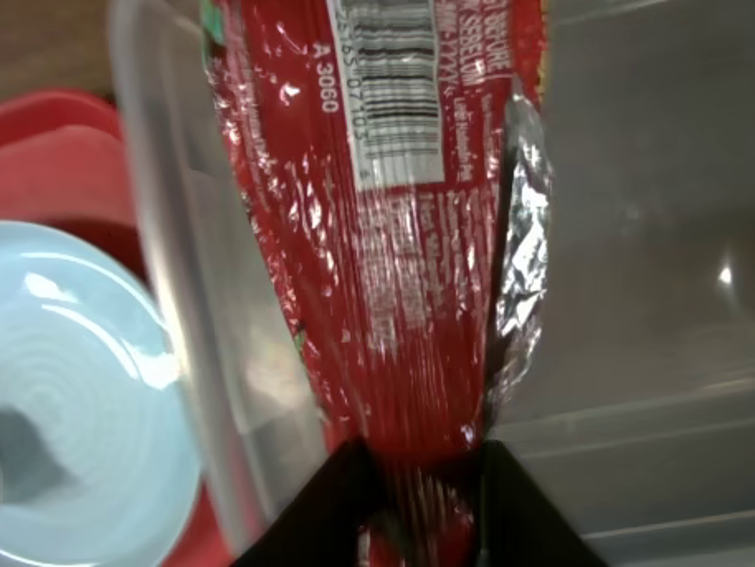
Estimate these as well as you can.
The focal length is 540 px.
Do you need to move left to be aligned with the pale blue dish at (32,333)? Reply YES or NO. YES
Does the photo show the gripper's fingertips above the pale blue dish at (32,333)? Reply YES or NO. NO
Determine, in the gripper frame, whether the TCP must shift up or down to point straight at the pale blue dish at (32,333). down
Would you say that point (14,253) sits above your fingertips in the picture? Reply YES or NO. YES
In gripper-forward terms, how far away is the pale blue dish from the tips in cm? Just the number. 14.6
